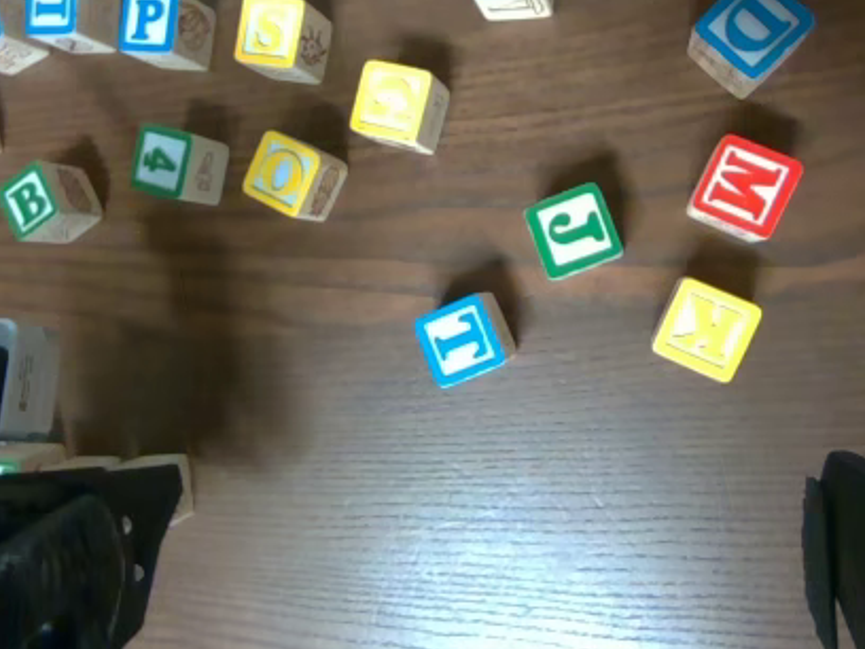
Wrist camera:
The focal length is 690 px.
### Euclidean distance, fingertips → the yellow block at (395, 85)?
22.1 centimeters.

